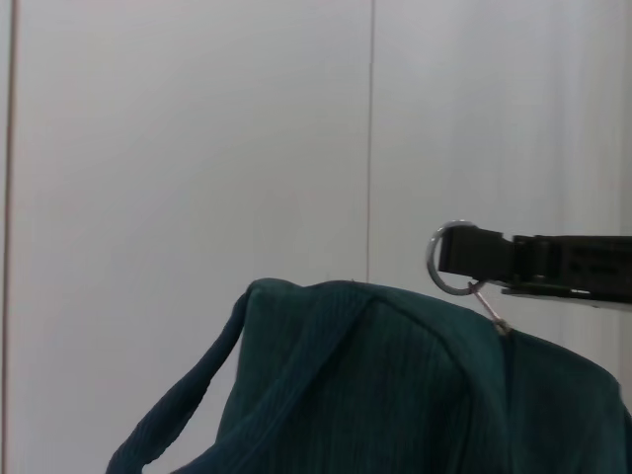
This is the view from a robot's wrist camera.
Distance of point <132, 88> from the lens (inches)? 16.4 in.
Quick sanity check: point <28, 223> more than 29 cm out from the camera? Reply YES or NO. YES.
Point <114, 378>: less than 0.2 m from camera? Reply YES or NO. NO.
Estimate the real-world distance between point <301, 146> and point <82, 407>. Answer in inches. 11.4 in.
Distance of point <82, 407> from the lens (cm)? 39.7 cm.
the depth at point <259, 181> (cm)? 51.5 cm.
